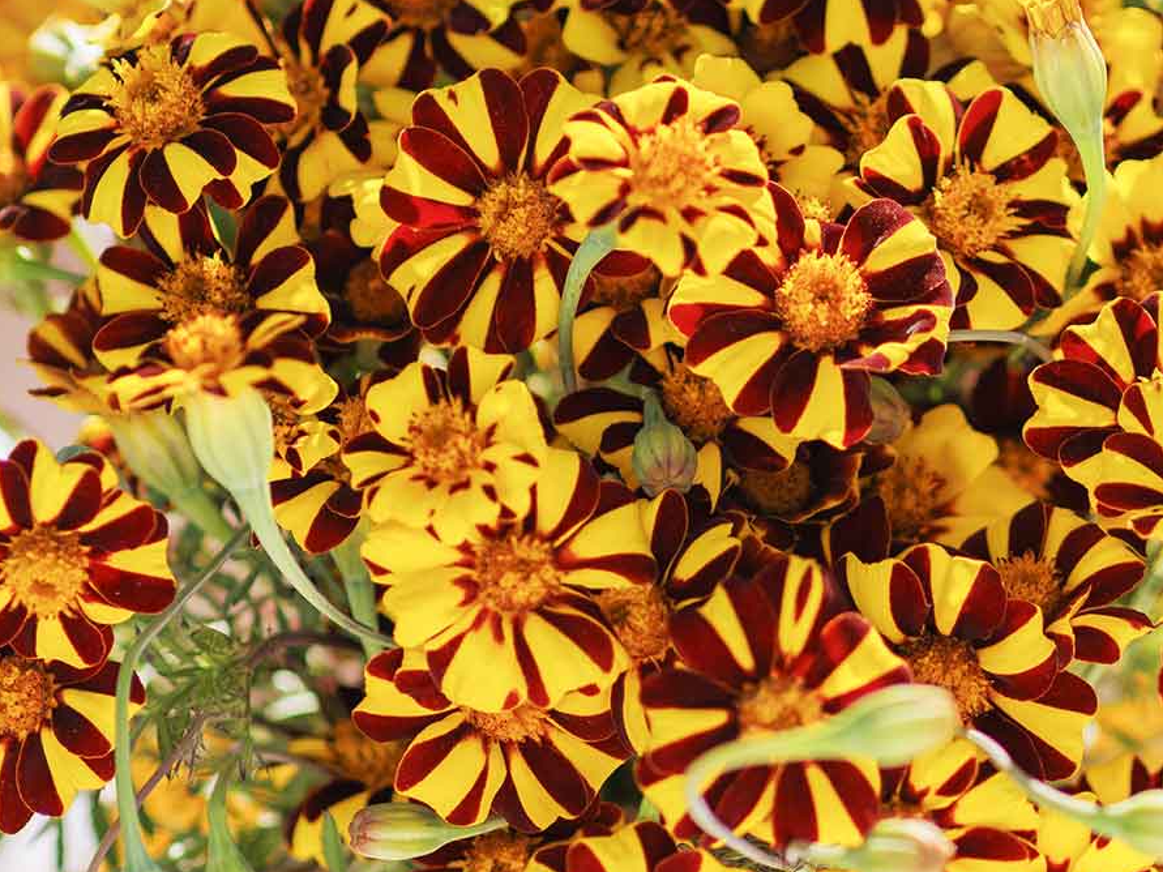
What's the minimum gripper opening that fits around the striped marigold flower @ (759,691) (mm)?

36 millimeters

